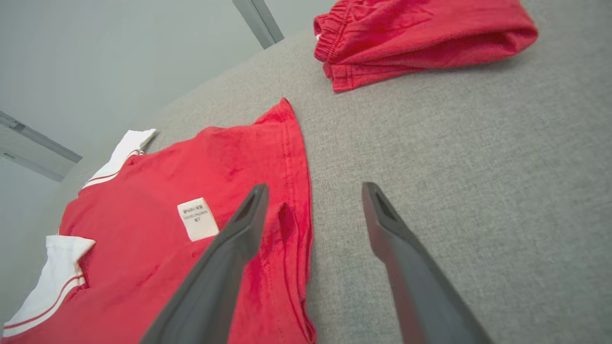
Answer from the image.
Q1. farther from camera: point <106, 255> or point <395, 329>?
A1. Point <106, 255>.

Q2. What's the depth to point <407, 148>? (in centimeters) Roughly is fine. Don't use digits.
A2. Sixteen centimetres.

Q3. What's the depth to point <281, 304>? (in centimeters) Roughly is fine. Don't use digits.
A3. Fourteen centimetres.

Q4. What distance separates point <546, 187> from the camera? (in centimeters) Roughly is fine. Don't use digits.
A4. Twelve centimetres.

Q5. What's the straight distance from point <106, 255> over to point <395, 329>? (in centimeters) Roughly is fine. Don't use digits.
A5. Thirty centimetres.

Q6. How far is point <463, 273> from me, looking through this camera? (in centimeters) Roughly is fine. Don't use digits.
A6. Twelve centimetres.

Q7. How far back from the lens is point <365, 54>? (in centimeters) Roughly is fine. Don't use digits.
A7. Nineteen centimetres.

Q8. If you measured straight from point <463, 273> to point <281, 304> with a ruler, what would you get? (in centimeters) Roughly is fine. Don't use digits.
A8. Ten centimetres.

